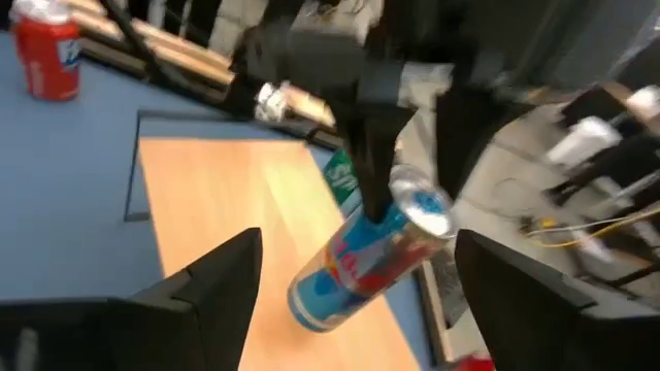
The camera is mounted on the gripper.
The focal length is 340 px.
Which has the larger depth value, the surface at <615, 35> or the surface at <365, 171>?
a. the surface at <365, 171>
b. the surface at <615, 35>

a. the surface at <365, 171>

Which has the larger depth value, the surface at <249, 187> or the surface at <483, 253>?
a. the surface at <249, 187>
b. the surface at <483, 253>

a. the surface at <249, 187>

Which has the larger depth value, the surface at <611, 124> or the surface at <89, 113>?
a. the surface at <89, 113>
b. the surface at <611, 124>

b. the surface at <611, 124>

camera to the surface at <620, 159> distance pls
a. 206.5 inches
b. 128.6 inches
c. 49.9 inches
d. 80.1 inches

b. 128.6 inches

Please estimate how far the surface at <249, 187> lies from the surface at <611, 124>.
a. 190.5 inches
b. 409.7 inches
c. 41.2 inches
d. 88.5 inches

a. 190.5 inches

The surface at <615, 35> is how far from the surface at <620, 159>?
a. 95.4 inches
b. 164.9 inches
c. 285.1 inches
d. 55.1 inches

b. 164.9 inches

